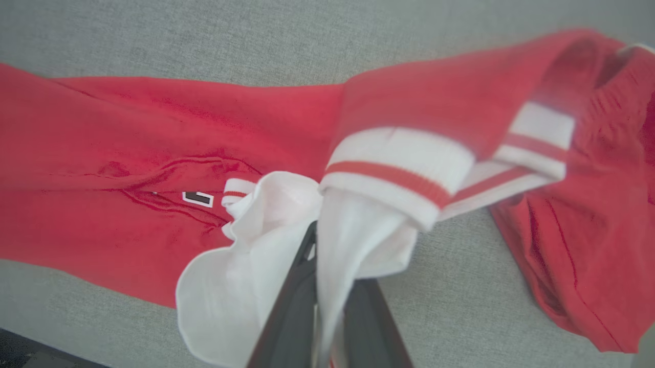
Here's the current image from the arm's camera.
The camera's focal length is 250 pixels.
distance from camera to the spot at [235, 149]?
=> 0.151 meters
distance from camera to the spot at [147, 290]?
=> 0.156 meters
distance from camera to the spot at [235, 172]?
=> 0.151 meters
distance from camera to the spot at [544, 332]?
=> 0.170 meters
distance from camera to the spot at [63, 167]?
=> 0.149 meters
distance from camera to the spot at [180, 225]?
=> 0.154 meters
